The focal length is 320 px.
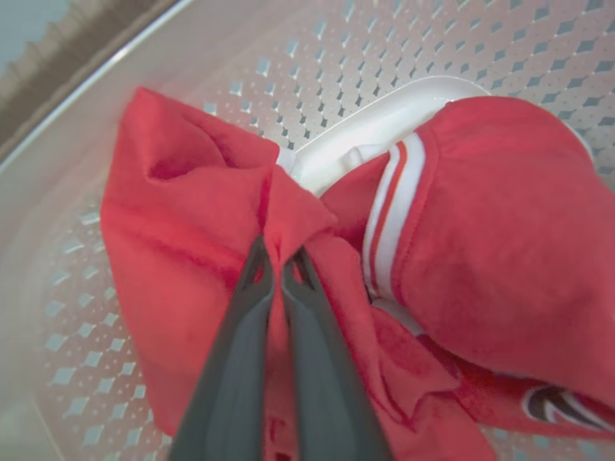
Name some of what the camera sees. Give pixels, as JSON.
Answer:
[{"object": "red jersey", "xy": [517, 255]}, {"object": "plain red shirt", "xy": [177, 212]}]

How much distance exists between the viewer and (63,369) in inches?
4.47

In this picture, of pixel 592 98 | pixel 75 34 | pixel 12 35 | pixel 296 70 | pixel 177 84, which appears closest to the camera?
pixel 75 34

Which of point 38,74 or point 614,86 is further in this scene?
point 614,86

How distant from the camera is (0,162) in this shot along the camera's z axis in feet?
0.244

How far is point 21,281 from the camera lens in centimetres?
9.9

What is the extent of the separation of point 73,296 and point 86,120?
0.074 metres

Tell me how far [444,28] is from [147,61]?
14.7 centimetres

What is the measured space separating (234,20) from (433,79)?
5.66 inches

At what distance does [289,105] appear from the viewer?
15.2 cm

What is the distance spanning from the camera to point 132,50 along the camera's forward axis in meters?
0.076

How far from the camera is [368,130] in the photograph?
204 millimetres

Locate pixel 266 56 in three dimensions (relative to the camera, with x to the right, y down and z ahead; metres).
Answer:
(-0.015, -0.065, 0.112)

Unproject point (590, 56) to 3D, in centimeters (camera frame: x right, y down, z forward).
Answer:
(12.8, -7.9, 14.0)

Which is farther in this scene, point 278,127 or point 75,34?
point 278,127

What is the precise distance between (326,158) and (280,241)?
0.415ft

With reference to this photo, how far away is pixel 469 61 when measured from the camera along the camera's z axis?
0.176 meters

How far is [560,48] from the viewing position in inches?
5.75
